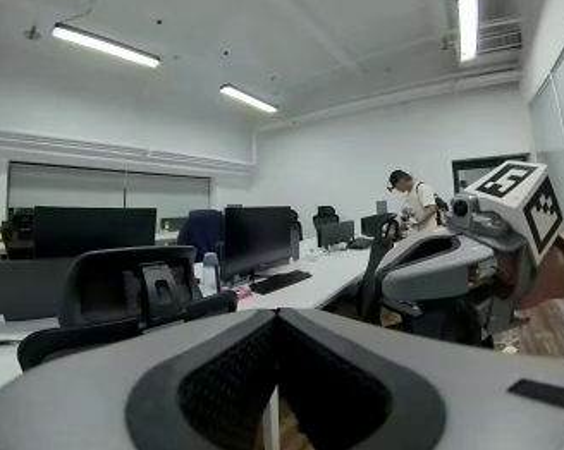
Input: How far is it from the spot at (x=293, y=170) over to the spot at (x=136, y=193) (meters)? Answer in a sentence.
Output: As the crow flies, the spot at (x=293, y=170) to the spot at (x=136, y=193) is 3.219 meters.
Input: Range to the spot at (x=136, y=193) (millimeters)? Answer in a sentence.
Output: The depth of the spot at (x=136, y=193) is 4549 millimeters.
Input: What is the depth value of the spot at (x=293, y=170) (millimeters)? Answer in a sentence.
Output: In this image, the depth of the spot at (x=293, y=170) is roughly 5456 millimeters.
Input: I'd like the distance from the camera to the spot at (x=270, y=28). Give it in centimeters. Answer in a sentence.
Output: The z-distance from the camera to the spot at (x=270, y=28) is 309.3 centimeters.
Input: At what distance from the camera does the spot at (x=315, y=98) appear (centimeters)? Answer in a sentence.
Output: The spot at (x=315, y=98) is at a depth of 506.4 centimeters.
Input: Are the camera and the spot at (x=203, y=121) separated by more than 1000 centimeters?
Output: No
